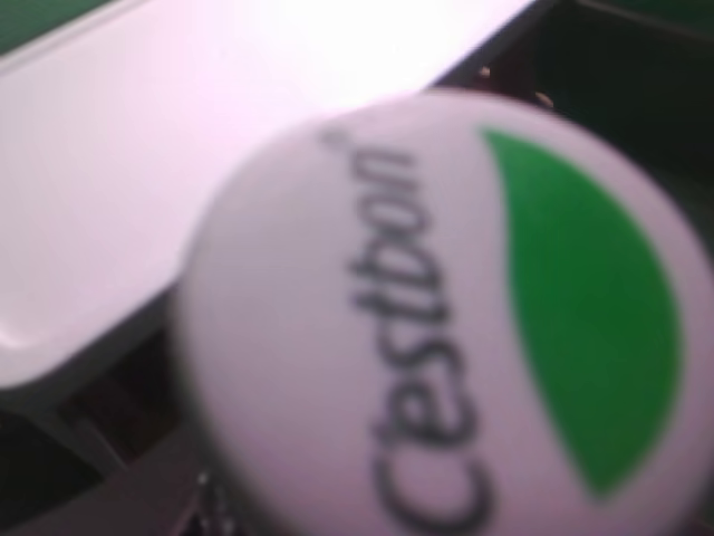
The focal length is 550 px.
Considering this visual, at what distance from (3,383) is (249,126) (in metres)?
0.147

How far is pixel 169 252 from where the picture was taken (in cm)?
20.8

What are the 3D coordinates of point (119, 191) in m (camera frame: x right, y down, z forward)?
(-0.103, -0.025, 0.240)

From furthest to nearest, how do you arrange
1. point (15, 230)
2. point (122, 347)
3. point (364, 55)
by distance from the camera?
point (364, 55), point (15, 230), point (122, 347)

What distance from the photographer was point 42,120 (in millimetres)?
294

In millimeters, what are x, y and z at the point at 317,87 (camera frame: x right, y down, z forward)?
(-20, -82, 278)

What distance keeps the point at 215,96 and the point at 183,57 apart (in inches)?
2.22

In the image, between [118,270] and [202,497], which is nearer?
[202,497]

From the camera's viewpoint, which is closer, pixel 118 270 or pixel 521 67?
pixel 118 270

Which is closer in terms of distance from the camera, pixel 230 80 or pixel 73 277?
pixel 73 277

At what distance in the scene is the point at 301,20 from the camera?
0.333m

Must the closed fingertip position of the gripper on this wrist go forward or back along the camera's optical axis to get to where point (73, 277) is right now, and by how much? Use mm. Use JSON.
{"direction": "forward", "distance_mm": 86}

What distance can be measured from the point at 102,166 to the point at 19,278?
0.224ft

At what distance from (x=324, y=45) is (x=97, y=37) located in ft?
0.527

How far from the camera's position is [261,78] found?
0.293m

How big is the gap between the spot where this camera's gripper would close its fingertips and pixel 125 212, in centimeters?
15.4

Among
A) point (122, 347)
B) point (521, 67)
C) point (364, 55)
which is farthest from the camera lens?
point (521, 67)

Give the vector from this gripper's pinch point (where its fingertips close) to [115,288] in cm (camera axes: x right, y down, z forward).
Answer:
(-8.9, -1.8, 7.9)

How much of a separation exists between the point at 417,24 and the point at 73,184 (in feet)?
0.644

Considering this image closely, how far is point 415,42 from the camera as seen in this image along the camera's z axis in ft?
0.962

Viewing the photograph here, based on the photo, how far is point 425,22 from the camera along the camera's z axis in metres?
0.305

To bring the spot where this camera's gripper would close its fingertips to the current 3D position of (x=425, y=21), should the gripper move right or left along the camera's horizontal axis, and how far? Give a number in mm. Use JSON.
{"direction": "right", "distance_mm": 36}

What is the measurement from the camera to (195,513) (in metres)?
0.064

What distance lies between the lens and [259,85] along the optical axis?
28.8cm

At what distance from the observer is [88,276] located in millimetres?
206

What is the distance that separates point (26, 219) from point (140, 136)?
65 millimetres

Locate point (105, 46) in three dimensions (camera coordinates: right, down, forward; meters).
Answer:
(-0.158, -0.128, 0.349)
